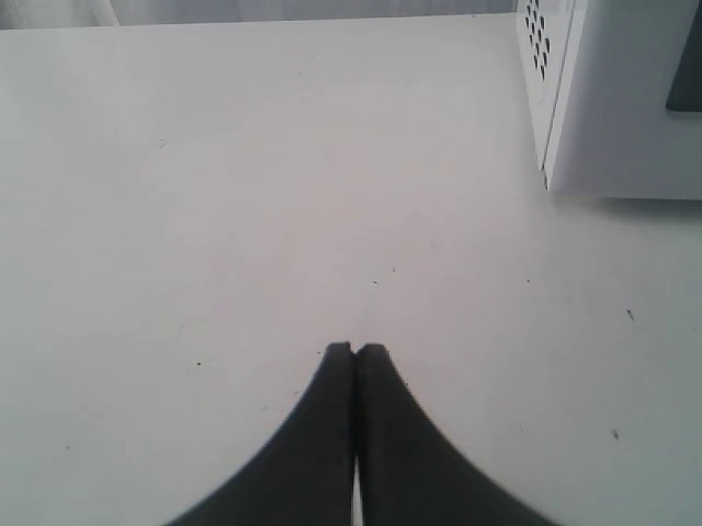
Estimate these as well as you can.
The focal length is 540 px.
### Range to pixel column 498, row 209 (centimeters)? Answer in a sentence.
From where the picture was taken, pixel column 498, row 209 is about 36.9 centimeters away.

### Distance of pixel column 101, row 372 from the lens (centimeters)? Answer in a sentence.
Pixel column 101, row 372 has a depth from the camera of 28.2 centimeters.

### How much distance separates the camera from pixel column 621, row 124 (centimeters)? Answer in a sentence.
Pixel column 621, row 124 has a depth from the camera of 29.7 centimeters.

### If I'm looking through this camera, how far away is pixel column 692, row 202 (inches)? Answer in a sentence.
From where the picture was taken, pixel column 692, row 202 is about 14.1 inches away.

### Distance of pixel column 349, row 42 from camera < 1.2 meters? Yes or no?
Yes.

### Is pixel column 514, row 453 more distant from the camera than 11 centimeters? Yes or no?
Yes.

